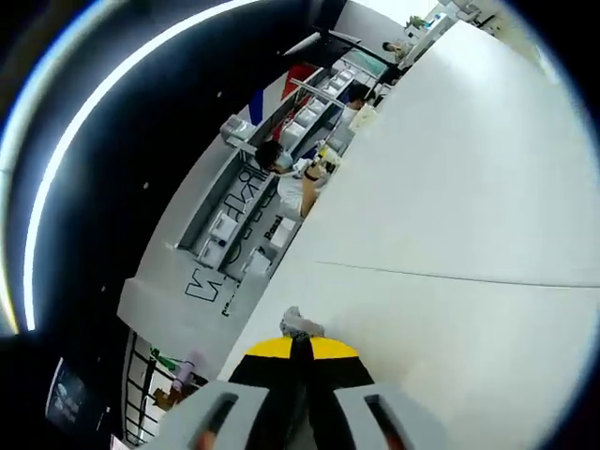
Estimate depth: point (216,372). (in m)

Around 2.135m.

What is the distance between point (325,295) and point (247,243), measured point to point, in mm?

Somewhere around 2505mm.

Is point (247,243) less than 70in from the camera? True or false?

False.

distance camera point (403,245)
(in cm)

Close to 14.4cm.

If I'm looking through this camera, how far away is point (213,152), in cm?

260.0cm.

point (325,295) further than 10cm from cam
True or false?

True.

